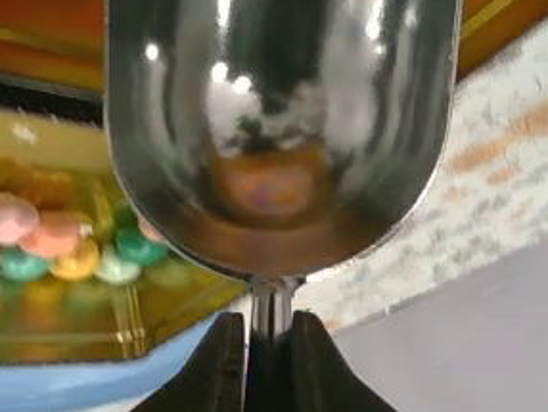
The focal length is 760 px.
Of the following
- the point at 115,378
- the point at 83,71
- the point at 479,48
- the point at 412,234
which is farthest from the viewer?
the point at 115,378

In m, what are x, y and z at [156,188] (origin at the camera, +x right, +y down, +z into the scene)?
(-0.020, -0.003, 0.127)

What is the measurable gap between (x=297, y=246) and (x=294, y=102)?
2.4 centimetres

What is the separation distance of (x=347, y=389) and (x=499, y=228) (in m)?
0.389

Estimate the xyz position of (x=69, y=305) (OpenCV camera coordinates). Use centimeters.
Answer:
(-9.0, 4.4, 33.2)

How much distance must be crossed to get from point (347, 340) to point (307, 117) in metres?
0.549

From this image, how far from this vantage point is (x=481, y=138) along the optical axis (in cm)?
34.5

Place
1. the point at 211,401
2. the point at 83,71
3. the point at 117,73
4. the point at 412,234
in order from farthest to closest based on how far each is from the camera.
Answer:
the point at 412,234 > the point at 83,71 > the point at 117,73 > the point at 211,401

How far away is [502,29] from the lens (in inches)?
6.76

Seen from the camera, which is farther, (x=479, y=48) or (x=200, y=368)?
(x=479, y=48)

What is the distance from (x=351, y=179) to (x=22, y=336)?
0.227 metres

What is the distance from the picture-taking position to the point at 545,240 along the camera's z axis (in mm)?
550

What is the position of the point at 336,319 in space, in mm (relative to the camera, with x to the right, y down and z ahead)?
(47, 85, 565)

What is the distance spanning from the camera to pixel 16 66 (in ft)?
0.462

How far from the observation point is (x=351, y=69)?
125mm

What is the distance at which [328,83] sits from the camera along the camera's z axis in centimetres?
12.5

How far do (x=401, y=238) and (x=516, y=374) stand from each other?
0.182 metres

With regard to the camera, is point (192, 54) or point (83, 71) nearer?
point (192, 54)

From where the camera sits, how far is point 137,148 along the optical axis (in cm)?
12.5

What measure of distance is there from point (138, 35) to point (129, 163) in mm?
21

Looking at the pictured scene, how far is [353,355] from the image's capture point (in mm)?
646

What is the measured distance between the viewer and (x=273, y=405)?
10.8 cm
